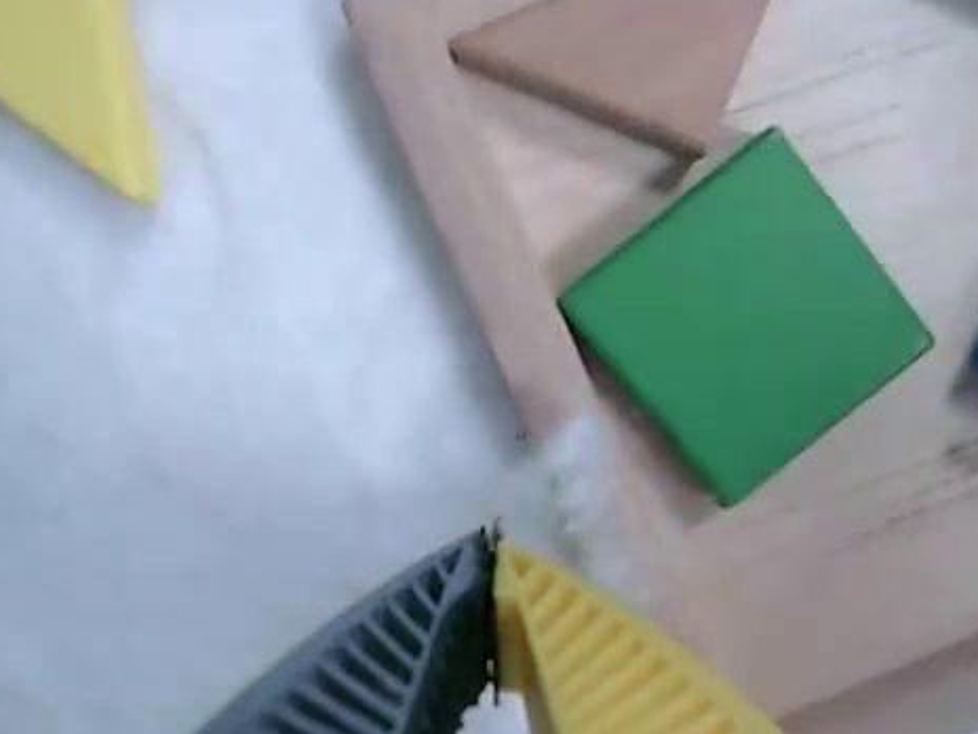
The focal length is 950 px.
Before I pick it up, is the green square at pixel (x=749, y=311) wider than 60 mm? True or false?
false
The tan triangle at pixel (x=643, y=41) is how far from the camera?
~122 mm
